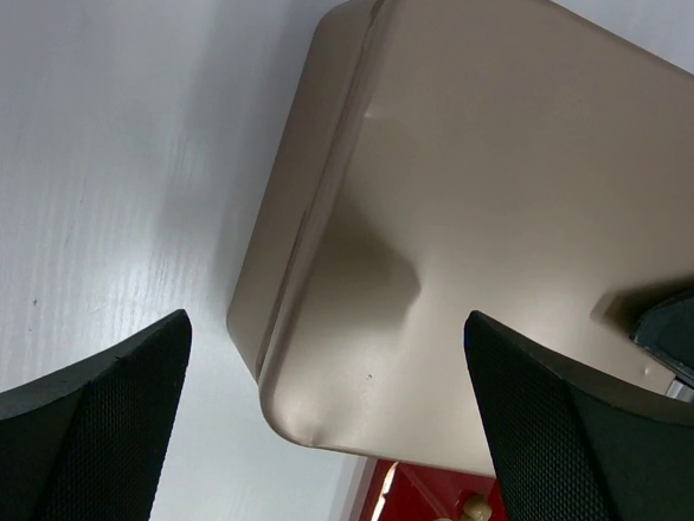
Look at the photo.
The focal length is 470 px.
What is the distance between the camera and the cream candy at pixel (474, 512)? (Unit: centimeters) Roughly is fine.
38 cm
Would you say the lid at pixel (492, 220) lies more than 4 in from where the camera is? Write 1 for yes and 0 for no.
1
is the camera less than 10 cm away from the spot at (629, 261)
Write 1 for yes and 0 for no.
0
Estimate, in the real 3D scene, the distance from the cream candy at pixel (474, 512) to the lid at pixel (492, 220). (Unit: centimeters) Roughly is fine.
31 cm
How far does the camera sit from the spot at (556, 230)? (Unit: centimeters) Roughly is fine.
18 cm
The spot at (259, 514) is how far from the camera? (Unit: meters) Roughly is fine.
0.29 m
